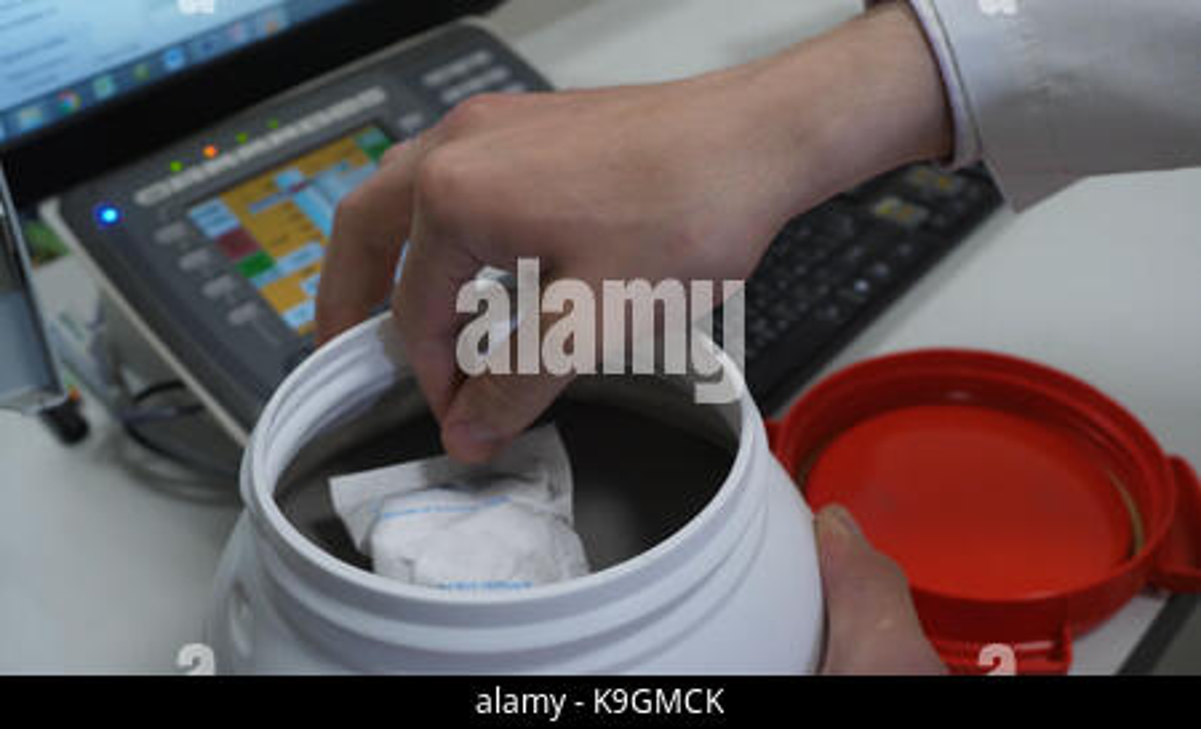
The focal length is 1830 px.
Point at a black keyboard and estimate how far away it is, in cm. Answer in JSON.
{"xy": [850, 268], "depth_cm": 72.9}
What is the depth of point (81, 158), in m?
0.660
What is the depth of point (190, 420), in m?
0.700
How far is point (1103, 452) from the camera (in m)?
0.652
